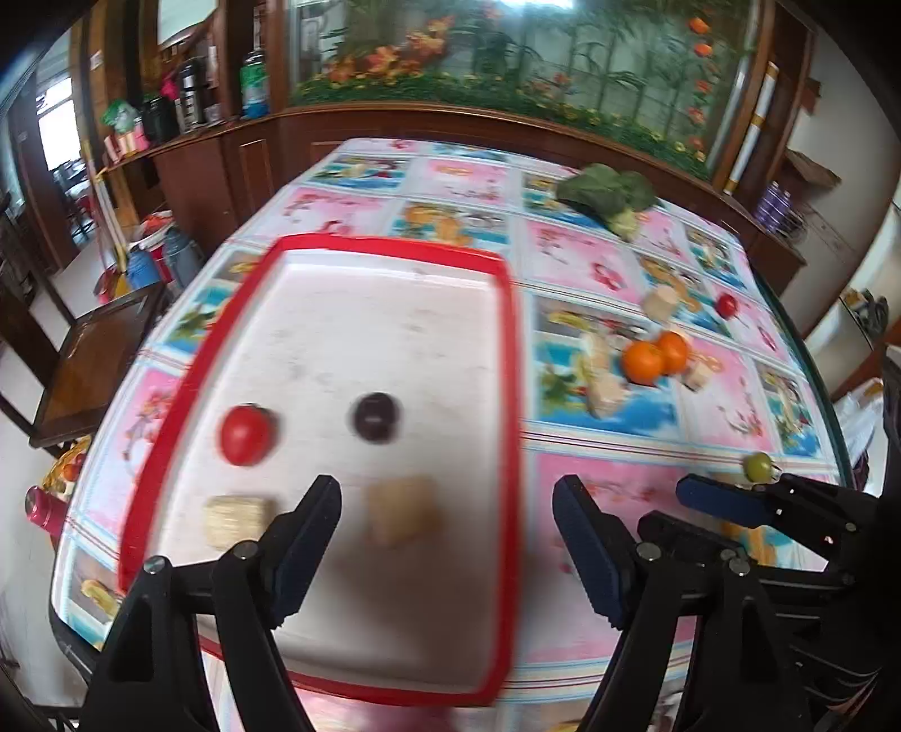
Input: distance camera the small tomato near (727, 304)
(in millimetres)
Output: About 306 mm.
Input: How wide does the hand have to open to take the dark plum near (375, 415), in millimetres?
Output: Around 27 mm across.
Input: For the dark plum near (375, 415) and the red-rimmed white tray near (510, 361), whose distance to the camera is larger?
Output: The red-rimmed white tray lies farther out.
Input: Based on this photo, what's the distance between the small tomato near (727, 304) and the dark plum near (375, 415), in millimetres?
Output: Roughly 414 mm.
Input: How far off is the red-rimmed white tray near (510, 361) from the red tomato near (245, 435), in millimetres?
Output: About 157 mm.
